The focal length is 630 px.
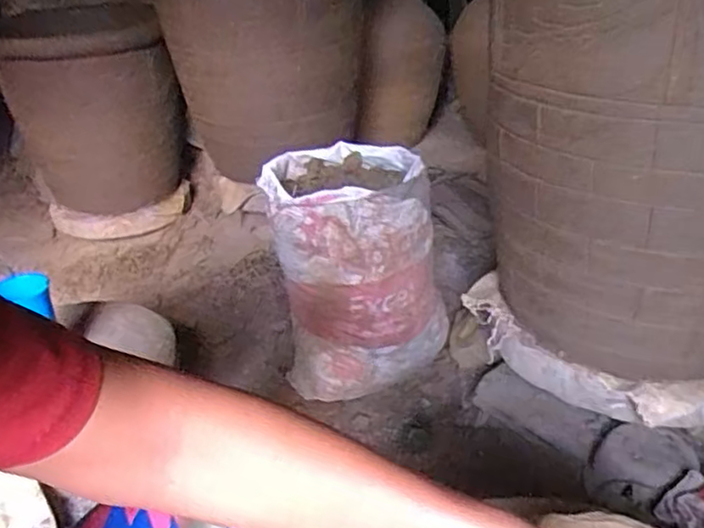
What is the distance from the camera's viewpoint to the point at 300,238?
3.393 feet

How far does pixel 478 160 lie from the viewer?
5.989 feet

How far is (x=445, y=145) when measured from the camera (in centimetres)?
193.3

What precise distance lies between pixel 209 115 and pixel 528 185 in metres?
0.823

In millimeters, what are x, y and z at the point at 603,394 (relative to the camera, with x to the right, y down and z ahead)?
(306, 158, 771)

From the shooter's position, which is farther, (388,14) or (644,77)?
(388,14)

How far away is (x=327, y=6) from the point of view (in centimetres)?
113.5

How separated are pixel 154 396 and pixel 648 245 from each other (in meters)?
0.528

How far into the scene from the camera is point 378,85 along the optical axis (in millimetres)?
1681

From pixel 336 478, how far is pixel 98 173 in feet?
4.856

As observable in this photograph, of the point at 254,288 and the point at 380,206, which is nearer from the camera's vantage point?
the point at 380,206

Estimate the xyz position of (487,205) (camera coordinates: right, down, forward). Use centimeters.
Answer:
(31.0, -13.3, 145.3)

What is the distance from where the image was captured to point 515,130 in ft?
2.302

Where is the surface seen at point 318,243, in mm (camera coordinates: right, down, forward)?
(-54, -34, 1028)

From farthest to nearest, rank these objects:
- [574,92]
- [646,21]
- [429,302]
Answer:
[429,302], [574,92], [646,21]

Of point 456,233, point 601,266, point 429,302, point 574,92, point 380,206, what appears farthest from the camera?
point 456,233

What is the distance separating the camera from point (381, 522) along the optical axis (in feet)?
1.069

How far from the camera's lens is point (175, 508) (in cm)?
33.4

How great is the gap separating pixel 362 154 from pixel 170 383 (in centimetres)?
89.1

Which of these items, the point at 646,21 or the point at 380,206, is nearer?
the point at 646,21

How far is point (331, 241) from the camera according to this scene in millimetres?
1023

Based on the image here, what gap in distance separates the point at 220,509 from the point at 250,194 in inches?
44.78

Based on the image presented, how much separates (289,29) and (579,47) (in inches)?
27.07
